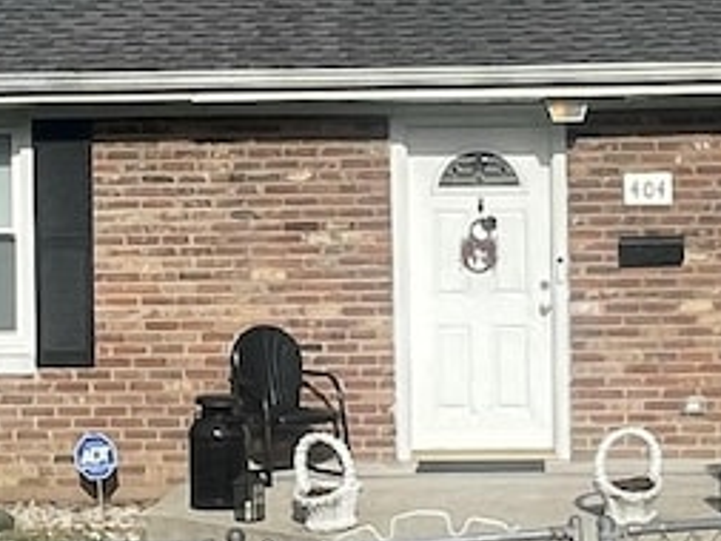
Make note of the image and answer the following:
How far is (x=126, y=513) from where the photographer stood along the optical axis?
12.3 m

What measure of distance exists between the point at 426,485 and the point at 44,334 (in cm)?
264

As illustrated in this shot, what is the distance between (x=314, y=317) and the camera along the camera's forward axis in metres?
13.0

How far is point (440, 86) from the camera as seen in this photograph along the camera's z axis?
12337 mm

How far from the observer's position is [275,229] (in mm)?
12932

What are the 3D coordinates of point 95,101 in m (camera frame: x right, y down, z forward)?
(-1.60, -1.02, 12.59)

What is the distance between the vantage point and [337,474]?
1205cm

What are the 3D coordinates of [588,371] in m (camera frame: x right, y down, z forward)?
(1.42, 0.63, 12.84)

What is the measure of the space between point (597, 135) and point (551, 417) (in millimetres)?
1798

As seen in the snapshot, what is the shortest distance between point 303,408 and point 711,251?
270 cm

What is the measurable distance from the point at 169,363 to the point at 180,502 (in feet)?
4.28

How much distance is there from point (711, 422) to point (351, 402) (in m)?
2.23

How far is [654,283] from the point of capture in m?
12.8

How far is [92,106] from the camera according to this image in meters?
12.8

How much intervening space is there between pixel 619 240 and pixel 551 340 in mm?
770

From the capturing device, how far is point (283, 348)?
1260 centimetres

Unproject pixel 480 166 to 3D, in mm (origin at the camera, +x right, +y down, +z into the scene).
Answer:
(757, -657, 13113)

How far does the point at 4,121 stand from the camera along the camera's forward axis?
13030mm
